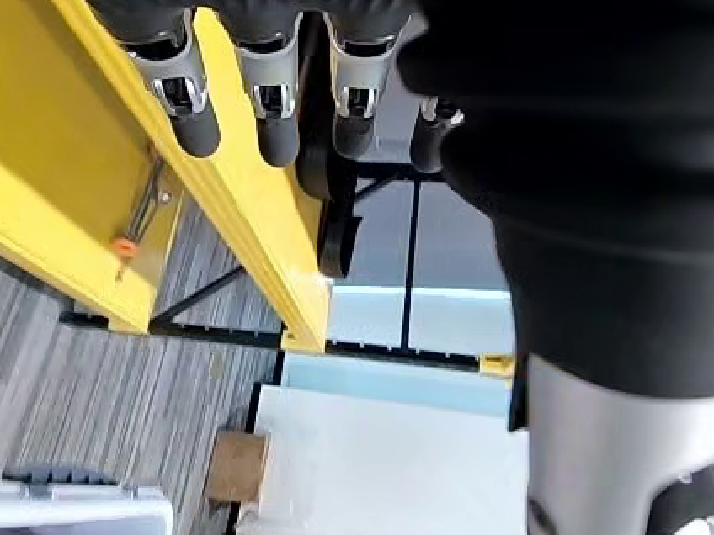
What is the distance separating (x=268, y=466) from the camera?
6.107 ft

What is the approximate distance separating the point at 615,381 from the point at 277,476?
6.432 feet

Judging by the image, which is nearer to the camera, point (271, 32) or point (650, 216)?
point (650, 216)

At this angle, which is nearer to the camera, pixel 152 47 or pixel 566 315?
pixel 566 315

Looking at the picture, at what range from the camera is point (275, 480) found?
6.068 ft

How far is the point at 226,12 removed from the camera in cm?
9.4

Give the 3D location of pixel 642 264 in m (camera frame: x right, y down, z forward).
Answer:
(0.026, 0.000, 0.052)

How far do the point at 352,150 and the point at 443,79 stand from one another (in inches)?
5.57

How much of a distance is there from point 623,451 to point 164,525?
61.7cm

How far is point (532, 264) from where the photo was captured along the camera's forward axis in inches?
2.32

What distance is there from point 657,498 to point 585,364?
0.02 metres

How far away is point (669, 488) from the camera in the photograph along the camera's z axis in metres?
0.07

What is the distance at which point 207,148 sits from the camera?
0.625 ft

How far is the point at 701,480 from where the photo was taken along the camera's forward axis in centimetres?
6.7

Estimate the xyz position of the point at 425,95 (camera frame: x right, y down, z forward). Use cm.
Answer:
(0.8, -2.1, 6.7)

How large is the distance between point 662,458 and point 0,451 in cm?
103.1

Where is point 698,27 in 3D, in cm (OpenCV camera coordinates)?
(2.6, -1.8, 4.3)

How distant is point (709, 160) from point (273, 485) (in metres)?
1.99

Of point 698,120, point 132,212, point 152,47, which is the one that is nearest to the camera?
point 698,120

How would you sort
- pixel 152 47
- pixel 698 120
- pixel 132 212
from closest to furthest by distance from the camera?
pixel 698 120
pixel 152 47
pixel 132 212

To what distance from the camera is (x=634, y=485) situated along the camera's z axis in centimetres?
6.7

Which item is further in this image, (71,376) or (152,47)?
(71,376)

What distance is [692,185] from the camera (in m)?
0.05
